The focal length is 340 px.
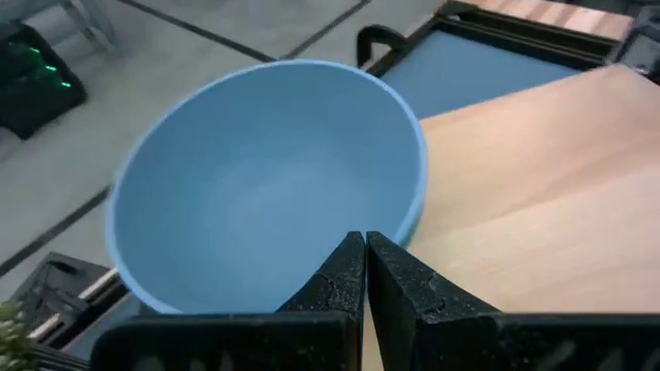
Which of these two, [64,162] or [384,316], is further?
[64,162]

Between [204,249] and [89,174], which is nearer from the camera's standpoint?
[204,249]

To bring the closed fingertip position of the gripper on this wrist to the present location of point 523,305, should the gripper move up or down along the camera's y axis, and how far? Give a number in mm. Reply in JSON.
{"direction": "down", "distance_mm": 49}

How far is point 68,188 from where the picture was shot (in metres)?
1.830

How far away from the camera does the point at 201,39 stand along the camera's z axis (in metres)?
2.622

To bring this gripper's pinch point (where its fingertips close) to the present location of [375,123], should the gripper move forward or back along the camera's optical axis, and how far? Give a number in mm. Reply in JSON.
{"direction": "forward", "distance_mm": 73}

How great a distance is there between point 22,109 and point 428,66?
270.1 centimetres

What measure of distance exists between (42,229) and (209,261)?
2.051 m

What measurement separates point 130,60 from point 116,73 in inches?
6.91

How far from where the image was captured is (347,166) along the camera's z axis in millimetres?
203

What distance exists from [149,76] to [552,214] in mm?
2741

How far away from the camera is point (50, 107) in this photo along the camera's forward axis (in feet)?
7.279

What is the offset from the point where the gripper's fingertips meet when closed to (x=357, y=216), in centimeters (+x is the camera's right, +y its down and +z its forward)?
(0.4, -0.3, 8.1)

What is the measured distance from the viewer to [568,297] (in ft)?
0.633

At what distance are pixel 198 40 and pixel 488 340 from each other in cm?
303.0

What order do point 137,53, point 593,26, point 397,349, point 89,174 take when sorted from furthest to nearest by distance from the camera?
point 137,53
point 89,174
point 593,26
point 397,349

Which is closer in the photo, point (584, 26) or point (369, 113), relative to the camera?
point (369, 113)

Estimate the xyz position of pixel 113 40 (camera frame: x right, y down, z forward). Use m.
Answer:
(-1.832, -1.239, 2.764)

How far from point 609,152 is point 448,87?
31.7cm

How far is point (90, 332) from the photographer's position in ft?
1.267

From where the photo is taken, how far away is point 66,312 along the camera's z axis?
39.0cm

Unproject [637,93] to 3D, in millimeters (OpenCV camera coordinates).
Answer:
(252, -79, 273)

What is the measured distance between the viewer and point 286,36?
233.4cm

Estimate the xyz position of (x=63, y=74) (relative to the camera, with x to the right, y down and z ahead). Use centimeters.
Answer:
(-180.9, -76.5, 221.6)

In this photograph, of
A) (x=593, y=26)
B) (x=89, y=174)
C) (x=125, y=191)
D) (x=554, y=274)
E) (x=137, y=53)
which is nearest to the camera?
(x=125, y=191)

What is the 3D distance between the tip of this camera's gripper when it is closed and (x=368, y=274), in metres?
0.020

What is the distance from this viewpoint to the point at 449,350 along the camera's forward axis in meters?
0.047
